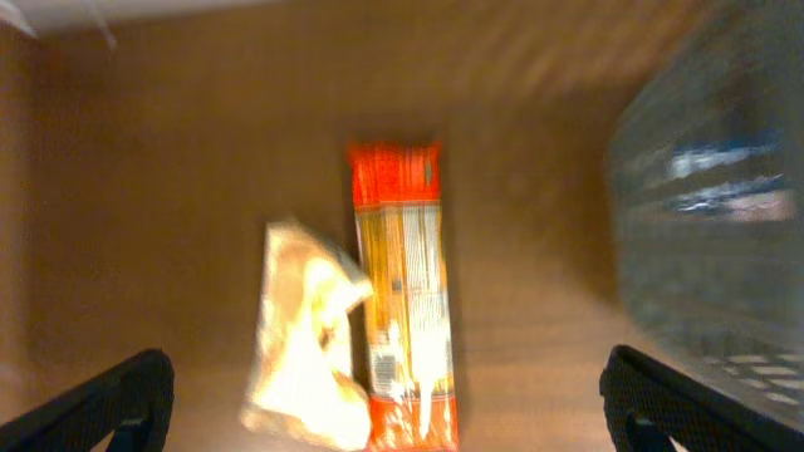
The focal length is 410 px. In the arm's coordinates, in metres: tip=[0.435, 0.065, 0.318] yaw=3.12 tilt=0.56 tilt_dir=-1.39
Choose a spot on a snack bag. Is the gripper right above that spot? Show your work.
Snack bag: pixel (395, 170)
Spot straight below the gripper: (440, 290)
Gap right in the image ≈ -0.045 m
Gap up in the image ≈ 0.116 m
Image right, in the arm's axes = (cos(yaw), sin(yaw)) = (cos(3.12), sin(3.12)) = (-1.000, 0.022)
Image up, in the arm's axes = (-sin(yaw), cos(yaw)) = (-0.022, -1.000)
Move = gap right * image right + gap up * image up = -0.045 * (-1.000, 0.022) + 0.116 * (-0.022, -1.000) = (0.042, -0.117) m
Target = tip + move = (0.435, 0.065) + (0.042, -0.117) = (0.477, -0.052) m
Distance to move = sqrt(0.042^2 + (-0.117)^2) = 0.124 m
Lined up (within 0.02 m)? 0.124 >= 0.02, so no
